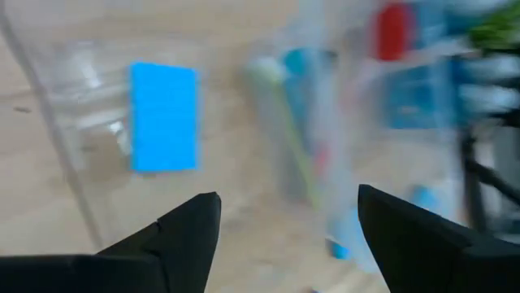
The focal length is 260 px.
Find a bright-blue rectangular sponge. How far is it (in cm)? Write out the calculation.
Pixel: (165, 85)
Opposite edges: (164, 65), (165, 171)
Size in pixels = sqrt((165 - 164)^2 + (171 - 65)^2) = 106 px
Actual size: about 10.3 cm
Distance = focal length * actual size / size in pixels = 260 * 10.3 / 106 = 25.3 cm
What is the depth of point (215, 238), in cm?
9.8
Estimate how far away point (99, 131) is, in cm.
23.9
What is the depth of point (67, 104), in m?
0.23
